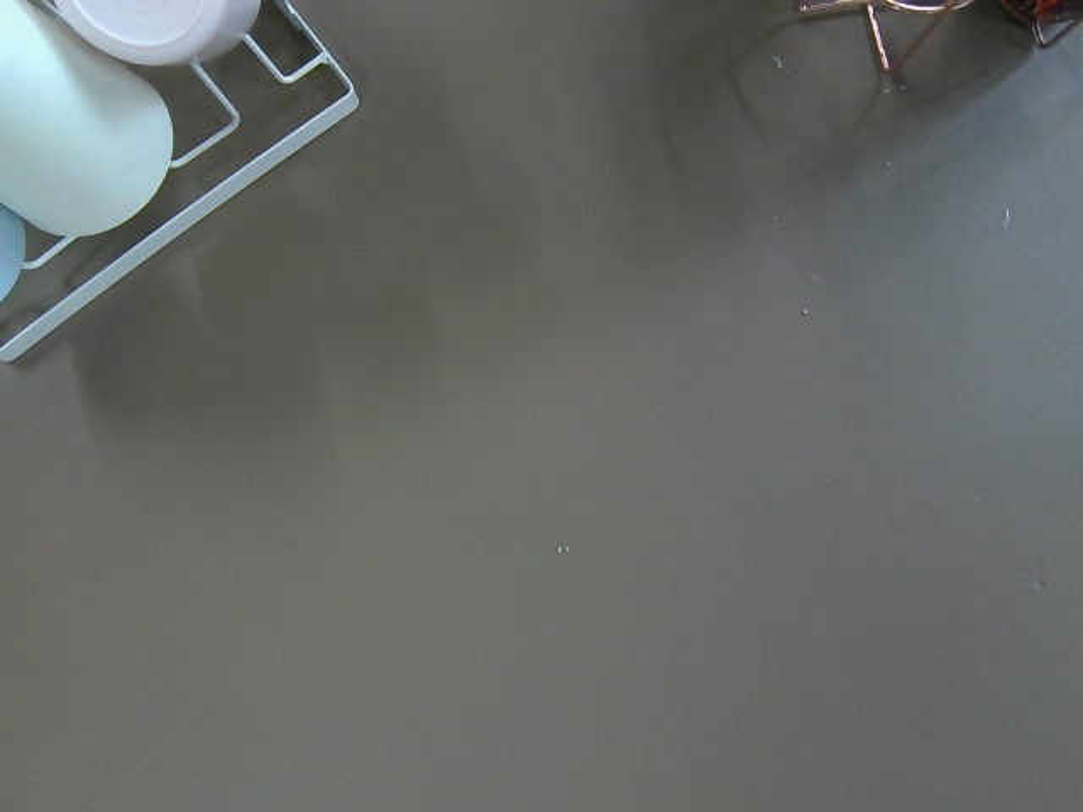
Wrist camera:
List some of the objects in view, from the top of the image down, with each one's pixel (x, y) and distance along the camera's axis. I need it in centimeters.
- white cup: [87, 142], 29.3 cm
- light blue cup: [12, 246], 32.6 cm

